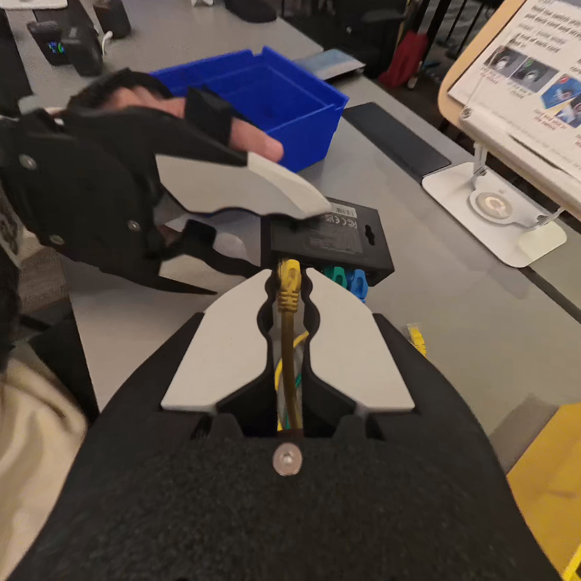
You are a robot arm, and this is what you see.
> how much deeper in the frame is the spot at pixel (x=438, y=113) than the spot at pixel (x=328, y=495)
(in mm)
1913
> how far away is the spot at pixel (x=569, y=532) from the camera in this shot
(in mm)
163
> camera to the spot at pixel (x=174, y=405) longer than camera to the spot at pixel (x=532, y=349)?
no
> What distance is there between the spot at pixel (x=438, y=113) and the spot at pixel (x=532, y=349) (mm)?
2384
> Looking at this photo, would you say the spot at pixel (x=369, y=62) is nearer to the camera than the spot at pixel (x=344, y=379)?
no
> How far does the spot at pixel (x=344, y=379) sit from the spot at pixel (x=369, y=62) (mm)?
1737
